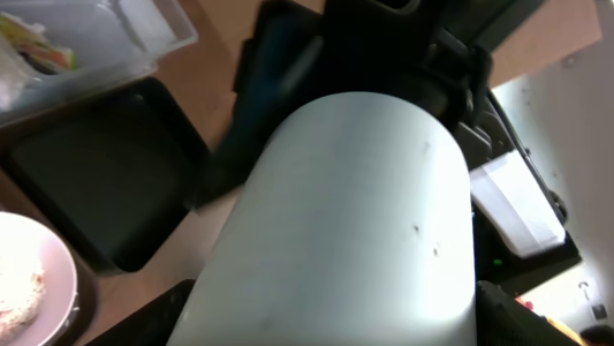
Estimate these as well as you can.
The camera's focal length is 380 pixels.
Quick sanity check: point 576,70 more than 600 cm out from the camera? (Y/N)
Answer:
N.
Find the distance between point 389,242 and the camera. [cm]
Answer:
7.2 cm.
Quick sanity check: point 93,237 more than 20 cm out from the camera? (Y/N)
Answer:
Y.
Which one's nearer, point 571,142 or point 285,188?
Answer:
Point 285,188.
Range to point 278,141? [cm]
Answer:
10.3 cm.
